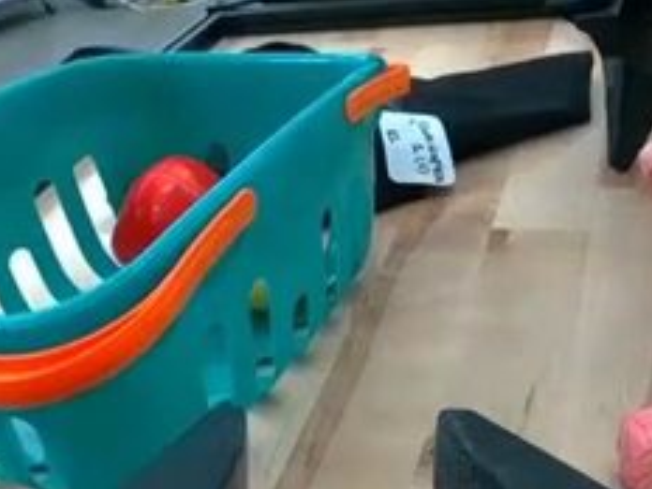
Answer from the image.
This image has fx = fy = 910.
pixel 628,60 depth (mm): 442
pixel 518,327 → pixel 600,338 length (mm): 31
pixel 518,327 distance to camera (mm): 363
greater camera distance (pixel 386,144, pixel 122,380): pixel 386,144
pixel 434,102 camera depth (mm): 554
straight-line distance pixel 223,358 to pixel 434,102 (mm): 297
pixel 600,338 or pixel 223,358 farther away: pixel 600,338
